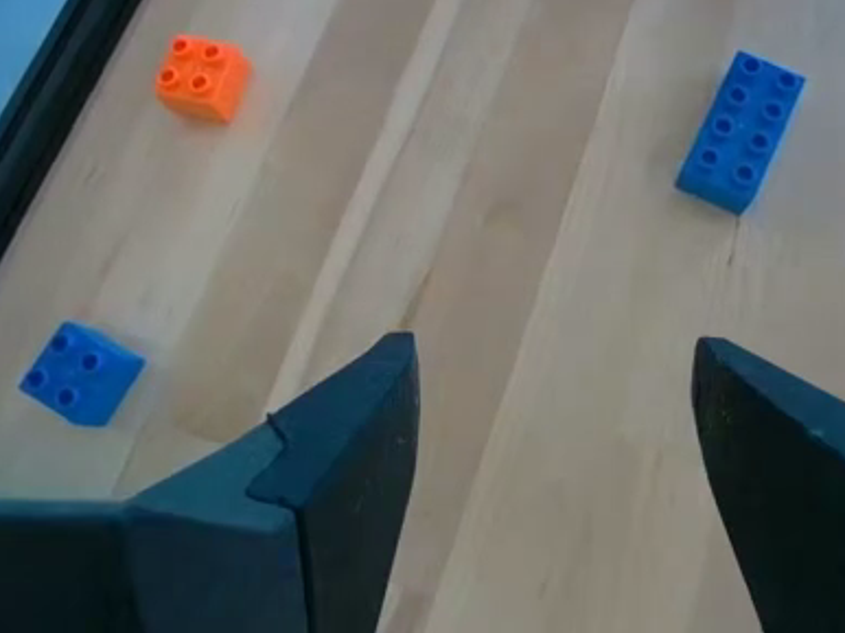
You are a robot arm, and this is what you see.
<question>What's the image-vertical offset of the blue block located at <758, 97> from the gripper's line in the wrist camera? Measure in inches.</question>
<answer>up by 0.5 inches</answer>
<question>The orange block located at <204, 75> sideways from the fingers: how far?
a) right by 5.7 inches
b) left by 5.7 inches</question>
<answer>b</answer>
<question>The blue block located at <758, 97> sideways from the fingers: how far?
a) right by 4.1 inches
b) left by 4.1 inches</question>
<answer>a</answer>
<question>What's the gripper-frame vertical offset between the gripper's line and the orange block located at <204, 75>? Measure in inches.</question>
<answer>up by 0.7 inches</answer>
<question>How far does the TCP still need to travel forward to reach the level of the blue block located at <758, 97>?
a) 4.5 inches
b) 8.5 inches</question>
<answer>b</answer>
